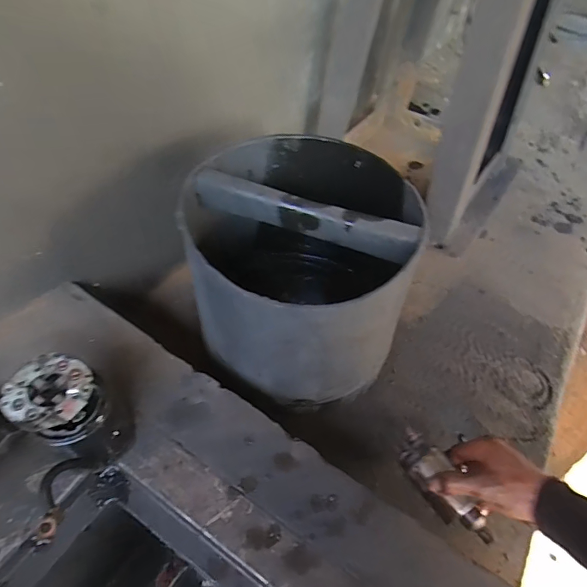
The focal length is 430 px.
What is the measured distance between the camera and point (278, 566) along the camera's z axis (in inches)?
16.07

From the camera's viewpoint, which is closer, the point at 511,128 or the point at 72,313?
the point at 72,313

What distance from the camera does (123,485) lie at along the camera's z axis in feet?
1.572

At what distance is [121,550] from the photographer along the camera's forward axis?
1.931 ft

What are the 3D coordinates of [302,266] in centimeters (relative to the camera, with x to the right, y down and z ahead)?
(1.6, -4.7, 75.2)

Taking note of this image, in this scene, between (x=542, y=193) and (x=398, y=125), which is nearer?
(x=542, y=193)

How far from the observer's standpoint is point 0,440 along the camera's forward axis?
1.474 feet

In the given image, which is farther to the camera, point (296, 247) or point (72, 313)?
point (296, 247)

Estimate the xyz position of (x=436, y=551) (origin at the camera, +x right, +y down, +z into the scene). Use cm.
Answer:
(13.8, 25.0, 41.2)

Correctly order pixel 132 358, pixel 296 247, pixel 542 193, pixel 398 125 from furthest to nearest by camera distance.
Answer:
pixel 398 125 > pixel 542 193 > pixel 296 247 > pixel 132 358

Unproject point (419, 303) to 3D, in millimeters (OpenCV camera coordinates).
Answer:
(234, 18, 791)

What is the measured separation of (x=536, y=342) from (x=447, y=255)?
0.229 meters

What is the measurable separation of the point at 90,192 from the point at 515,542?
0.718 meters

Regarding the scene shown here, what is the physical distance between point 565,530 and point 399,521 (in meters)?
0.155

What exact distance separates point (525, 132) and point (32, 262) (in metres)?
1.241

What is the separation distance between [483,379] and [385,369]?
161 mm

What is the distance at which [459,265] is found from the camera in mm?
854

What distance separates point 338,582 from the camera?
1.314 feet

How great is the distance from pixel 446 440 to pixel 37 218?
0.635 meters

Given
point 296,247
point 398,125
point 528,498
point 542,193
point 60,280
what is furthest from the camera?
point 398,125

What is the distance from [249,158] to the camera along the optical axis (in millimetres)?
617

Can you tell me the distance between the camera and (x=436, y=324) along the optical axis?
2.503ft

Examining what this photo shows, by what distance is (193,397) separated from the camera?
0.510 meters
